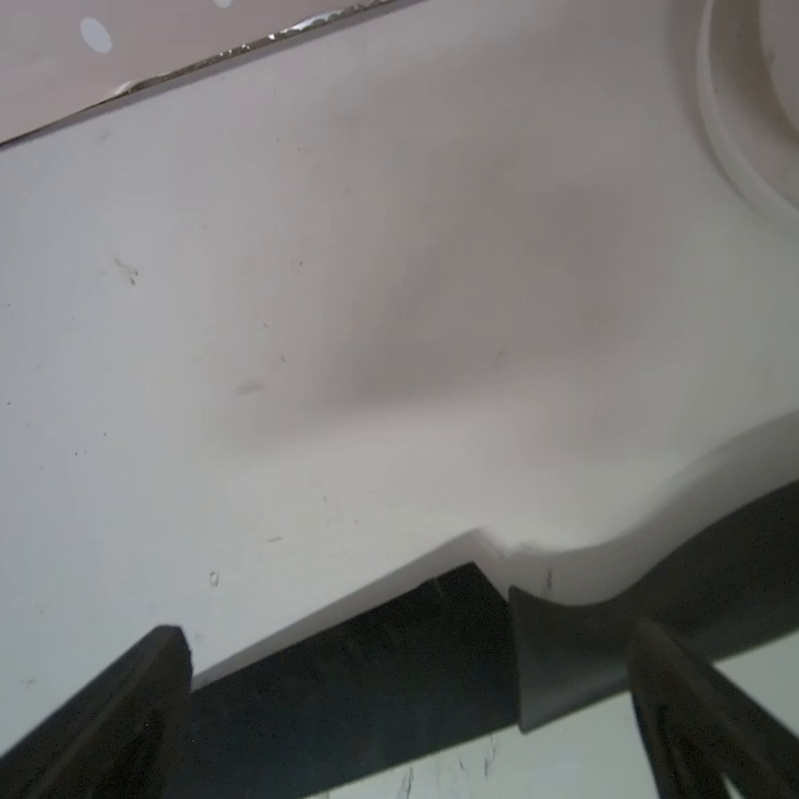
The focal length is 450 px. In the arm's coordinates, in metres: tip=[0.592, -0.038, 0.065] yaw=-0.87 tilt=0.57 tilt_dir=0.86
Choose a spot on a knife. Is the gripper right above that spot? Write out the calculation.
Knife: pixel (453, 664)
Going straight down, the gripper lands at: (420, 584)
Error right in the image: about 0.010 m
Error up in the image: about -0.022 m
Image right, in the arm's axes = (cos(yaw), sin(yaw)) = (cos(-0.87), sin(-0.87)) = (0.645, -0.764)
Image up, in the arm's axes = (-sin(yaw), cos(yaw)) = (0.764, 0.645)
Move = error right * image right + error up * image up = 0.010 * (0.645, -0.764) + (-0.022) * (0.764, 0.645) = (-0.010, -0.022) m
Target = tip + move = (0.592, -0.038) + (-0.010, -0.022) = (0.582, -0.060) m
Distance to move = sqrt((-0.010)^2 + (-0.022)^2) = 0.024 m
Lined up (within 0.02 m)? 0.024 >= 0.02, so no
